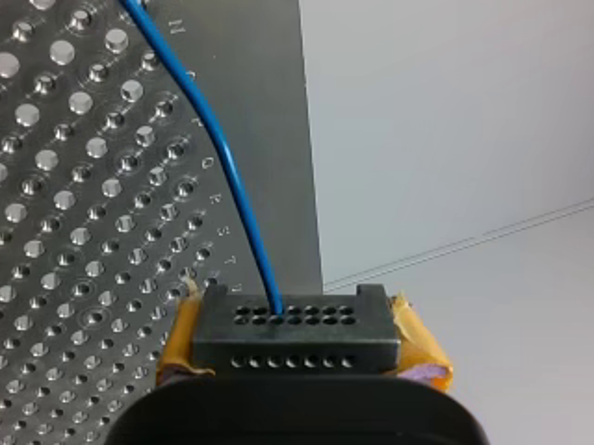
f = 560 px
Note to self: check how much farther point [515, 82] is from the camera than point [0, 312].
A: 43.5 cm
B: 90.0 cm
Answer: B
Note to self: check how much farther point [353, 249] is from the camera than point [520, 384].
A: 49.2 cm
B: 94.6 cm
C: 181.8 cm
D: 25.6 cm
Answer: D
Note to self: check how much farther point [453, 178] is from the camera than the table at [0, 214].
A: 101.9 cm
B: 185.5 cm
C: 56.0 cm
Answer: A
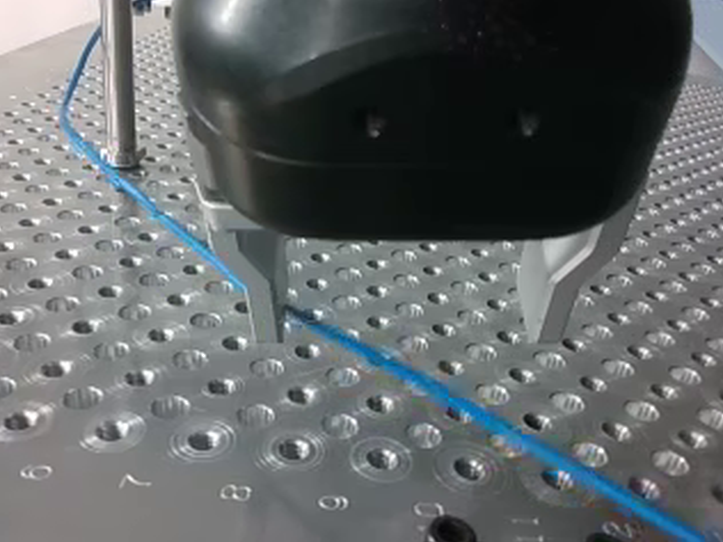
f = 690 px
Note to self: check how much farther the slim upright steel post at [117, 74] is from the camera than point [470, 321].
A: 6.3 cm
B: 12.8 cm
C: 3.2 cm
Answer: A
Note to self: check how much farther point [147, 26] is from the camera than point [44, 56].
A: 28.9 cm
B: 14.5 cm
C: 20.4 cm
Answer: B
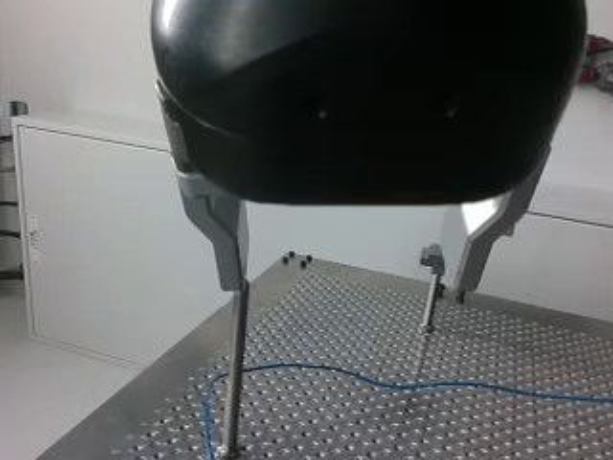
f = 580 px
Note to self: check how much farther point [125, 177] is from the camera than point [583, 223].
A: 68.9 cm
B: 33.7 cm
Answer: B
